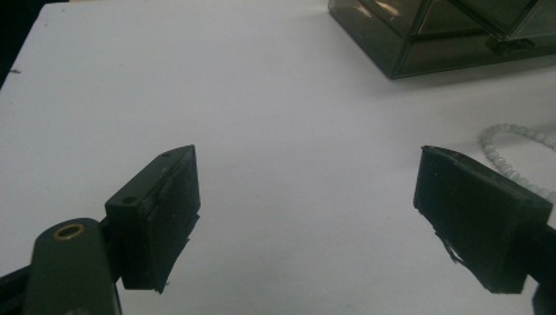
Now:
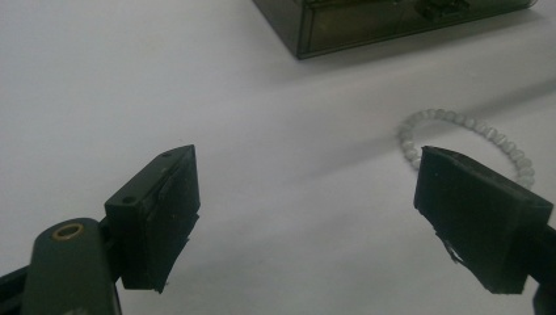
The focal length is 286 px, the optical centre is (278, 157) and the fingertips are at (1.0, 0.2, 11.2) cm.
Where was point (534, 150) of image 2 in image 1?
out of view
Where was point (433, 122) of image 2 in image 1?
[507, 134]
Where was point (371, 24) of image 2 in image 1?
[451, 55]
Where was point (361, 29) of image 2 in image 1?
[443, 58]
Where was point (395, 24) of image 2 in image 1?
[470, 56]
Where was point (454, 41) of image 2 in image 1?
[519, 72]
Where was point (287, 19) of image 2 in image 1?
[384, 48]
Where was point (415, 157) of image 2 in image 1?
[497, 157]
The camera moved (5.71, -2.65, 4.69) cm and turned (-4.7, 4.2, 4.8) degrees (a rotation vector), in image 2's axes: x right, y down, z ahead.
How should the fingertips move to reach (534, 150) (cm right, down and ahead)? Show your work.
In image 1: out of view, so can't triangulate
Depth by eye ≈ 16.2 cm
Right of the camera ≈ 14.7 cm
Down from the camera ≈ -0.4 cm
Offset = (right, down, depth) − fingertips = (14.7, -0.4, 16.2) − (1.0, 0.2, 11.2) = (13.7, -0.6, 5.0) cm
If I closed now, would that point be between the fingertips? no
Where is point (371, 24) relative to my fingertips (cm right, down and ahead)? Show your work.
In image 1: (451, 55)
Lens distortion: small
Without the rotation = (451, 55) rotated by (4.7, -4.2, -4.8) degrees = (419, 19)
Parallax in x = 419 − 371 = 48 px
Pixels from centre = 419 − 278 = 141 px
Depth = (focal length × move right − pixels from centre × move ahead) ÷ parallax = (286 × 5.71 − 141 × 4.69) ÷ 48 = (1633.06 − 661.29) ÷ 48 = 971.77 ÷ 48 = 20.2 cm
Right of the camera ≈ 6.7 cm
Down from the camera ≈ -9.5 cm
Offset = (right, down, depth) − fingertips = (6.7, -9.5, 20.2) − (1.0, 0.2, 11.2) = (5.7, -9.7, 9.0) cm
If I closed now, would that point be between the fingertips? no
